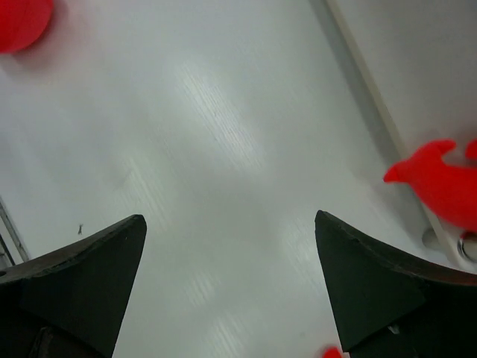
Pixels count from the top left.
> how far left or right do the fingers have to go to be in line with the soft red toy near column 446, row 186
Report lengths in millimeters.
Should be 177 millimetres to the right.
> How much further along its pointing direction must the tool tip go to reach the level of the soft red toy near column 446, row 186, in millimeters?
It's 70 millimetres.
